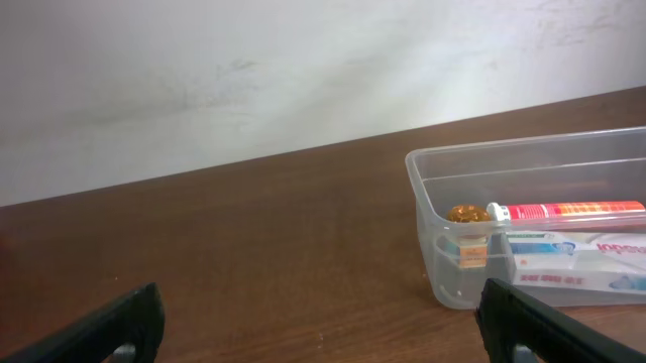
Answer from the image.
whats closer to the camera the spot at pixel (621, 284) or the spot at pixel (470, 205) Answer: It's the spot at pixel (621, 284).
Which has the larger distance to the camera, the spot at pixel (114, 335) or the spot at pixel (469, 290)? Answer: the spot at pixel (469, 290)
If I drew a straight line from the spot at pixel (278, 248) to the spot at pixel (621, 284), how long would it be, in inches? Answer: Close to 12.5 in.
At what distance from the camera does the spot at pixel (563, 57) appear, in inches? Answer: 24.2 in.
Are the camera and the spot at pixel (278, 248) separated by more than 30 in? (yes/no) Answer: No.
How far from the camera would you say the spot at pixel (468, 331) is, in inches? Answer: Maybe 10.3 in.
